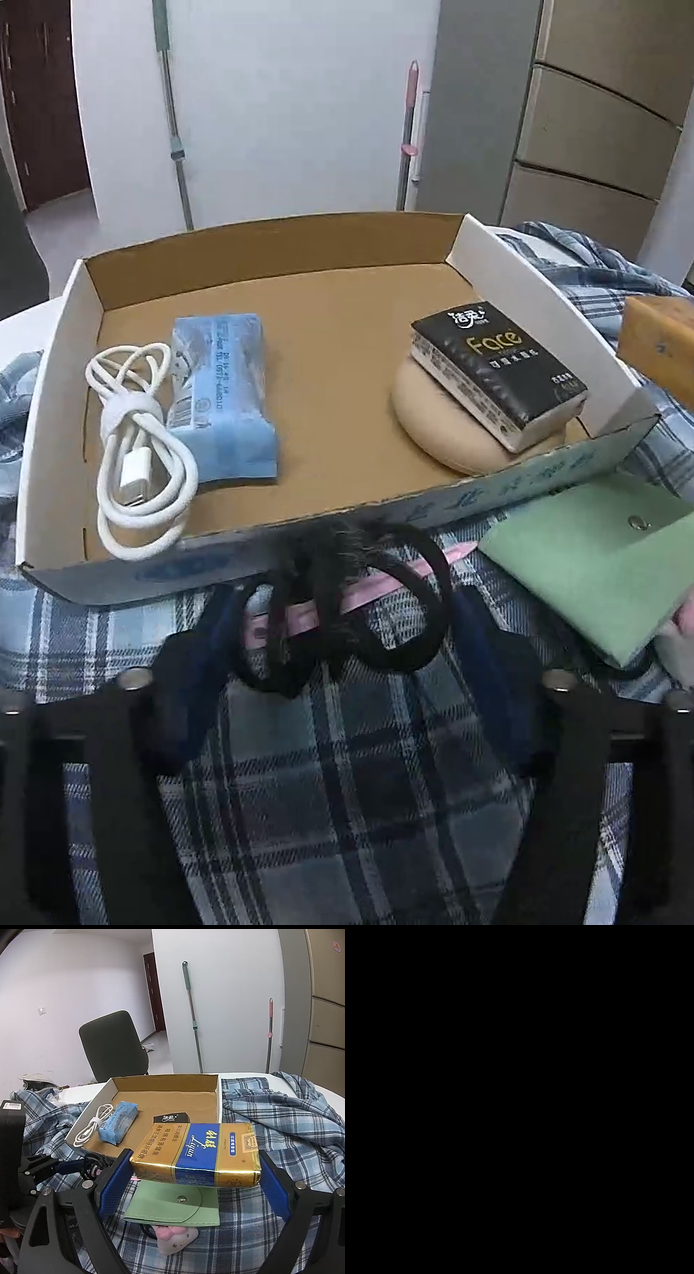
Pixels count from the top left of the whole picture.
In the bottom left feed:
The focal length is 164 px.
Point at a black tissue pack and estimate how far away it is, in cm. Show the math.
Pixel: (171, 1118)
Opposite edges: (153, 1117), (189, 1117)
Apparent span = 189 - 153 = 36 px
True span ≈ 5.1 cm
Depth = focal length × true span / apparent span = 164 × 5.1 / 36 = 23.2 cm
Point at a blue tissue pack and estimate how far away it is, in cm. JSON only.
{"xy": [119, 1124], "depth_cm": 24.6}
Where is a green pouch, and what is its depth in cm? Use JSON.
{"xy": [174, 1202], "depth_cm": 14.8}
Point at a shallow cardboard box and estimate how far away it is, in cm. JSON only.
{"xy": [166, 1086], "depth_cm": 32.6}
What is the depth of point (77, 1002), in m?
1.369
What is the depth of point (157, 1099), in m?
0.319
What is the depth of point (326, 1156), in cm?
16.6
